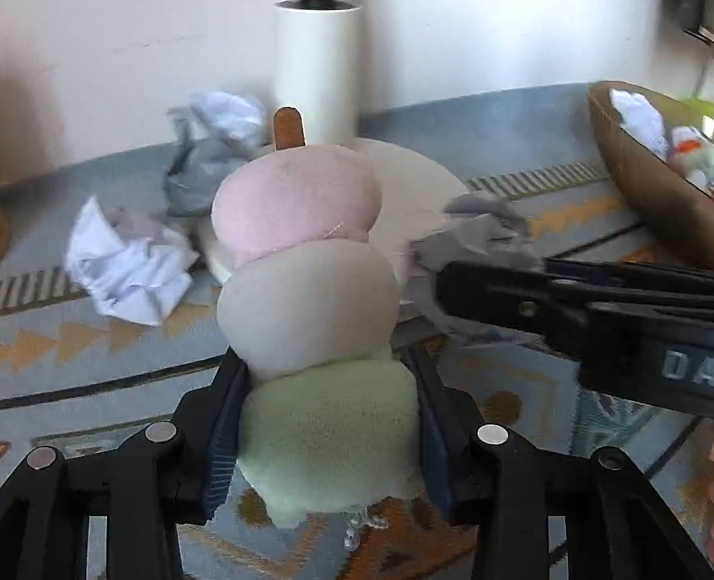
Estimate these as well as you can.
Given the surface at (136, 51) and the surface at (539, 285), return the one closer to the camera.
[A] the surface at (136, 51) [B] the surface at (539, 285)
[B] the surface at (539, 285)
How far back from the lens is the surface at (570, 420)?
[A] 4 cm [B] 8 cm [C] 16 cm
[C] 16 cm
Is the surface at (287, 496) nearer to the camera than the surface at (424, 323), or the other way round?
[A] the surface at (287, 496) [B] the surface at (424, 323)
[A] the surface at (287, 496)
